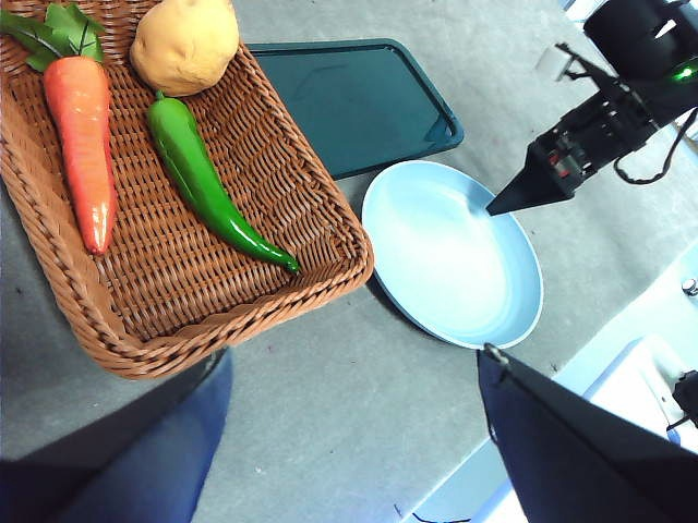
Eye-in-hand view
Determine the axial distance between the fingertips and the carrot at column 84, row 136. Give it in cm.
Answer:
Approx. 21.0 centimeters.
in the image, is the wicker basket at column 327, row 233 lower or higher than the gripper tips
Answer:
In the image, the wicker basket at column 327, row 233 appears higher than the gripper tips.
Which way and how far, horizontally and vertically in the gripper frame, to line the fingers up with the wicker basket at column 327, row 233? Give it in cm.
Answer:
Shift 2.2 centimeters left and 3.7 centimeters down.
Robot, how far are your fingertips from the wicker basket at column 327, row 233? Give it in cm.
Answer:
That's about 23.9 centimeters.
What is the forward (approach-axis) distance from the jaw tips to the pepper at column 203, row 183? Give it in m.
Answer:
0.231 meters along the approach axis.
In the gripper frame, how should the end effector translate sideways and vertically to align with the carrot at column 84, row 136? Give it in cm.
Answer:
Shift 17.4 centimeters left and 3.6 centimeters up.
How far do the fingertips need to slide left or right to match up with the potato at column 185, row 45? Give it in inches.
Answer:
From here, 4.8 inches left.
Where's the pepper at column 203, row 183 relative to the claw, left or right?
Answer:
Left, no doubt.
